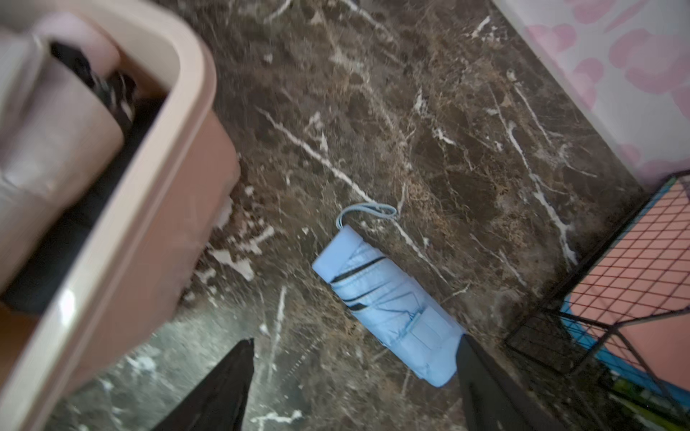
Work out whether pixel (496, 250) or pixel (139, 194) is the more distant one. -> pixel (496, 250)
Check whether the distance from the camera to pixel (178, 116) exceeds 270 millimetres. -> nope
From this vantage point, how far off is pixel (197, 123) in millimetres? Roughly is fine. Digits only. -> 134
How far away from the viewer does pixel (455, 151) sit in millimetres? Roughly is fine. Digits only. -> 287
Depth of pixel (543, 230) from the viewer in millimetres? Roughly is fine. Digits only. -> 285
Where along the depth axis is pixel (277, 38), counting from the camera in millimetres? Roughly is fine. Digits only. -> 283
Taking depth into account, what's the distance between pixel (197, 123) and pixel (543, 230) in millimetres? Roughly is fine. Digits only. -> 359
